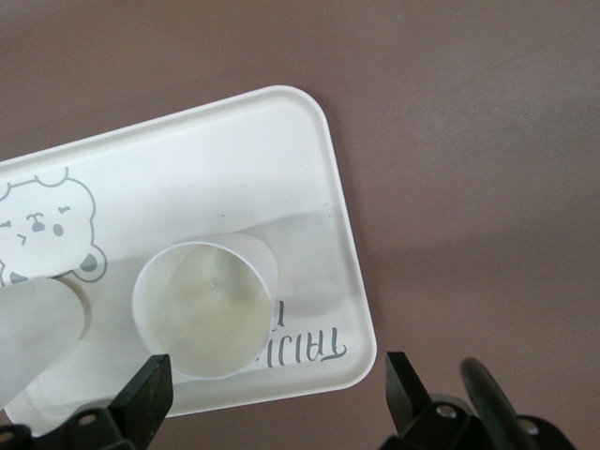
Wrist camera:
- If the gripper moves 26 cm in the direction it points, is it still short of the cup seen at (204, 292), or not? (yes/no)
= no
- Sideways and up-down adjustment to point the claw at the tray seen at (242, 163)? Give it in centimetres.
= left by 3.1 and up by 9.3
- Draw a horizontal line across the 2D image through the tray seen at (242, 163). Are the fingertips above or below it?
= below
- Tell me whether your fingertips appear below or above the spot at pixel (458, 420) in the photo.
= above
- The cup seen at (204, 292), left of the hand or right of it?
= left
